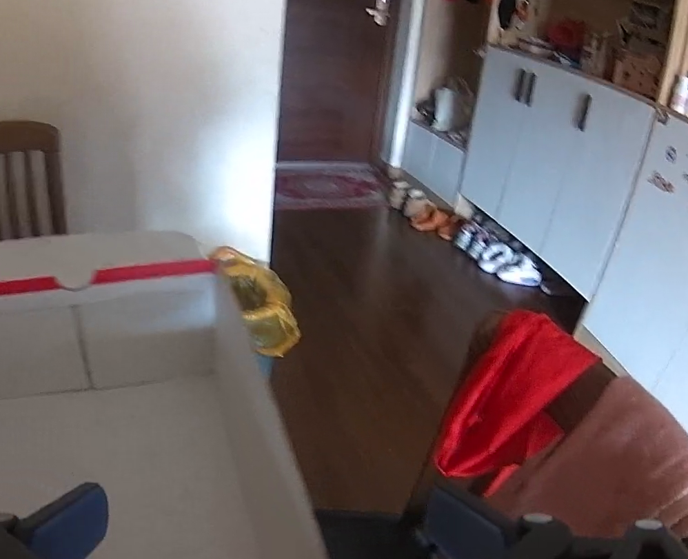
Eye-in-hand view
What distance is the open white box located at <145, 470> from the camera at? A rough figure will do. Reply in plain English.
Roughly 0.3 metres from the viewpoint.

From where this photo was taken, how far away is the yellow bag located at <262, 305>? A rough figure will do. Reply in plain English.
That's 1.4 metres.

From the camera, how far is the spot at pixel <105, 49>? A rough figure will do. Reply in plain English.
Depth: 1.1 metres.

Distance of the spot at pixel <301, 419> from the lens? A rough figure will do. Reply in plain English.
The depth is 1.4 metres.

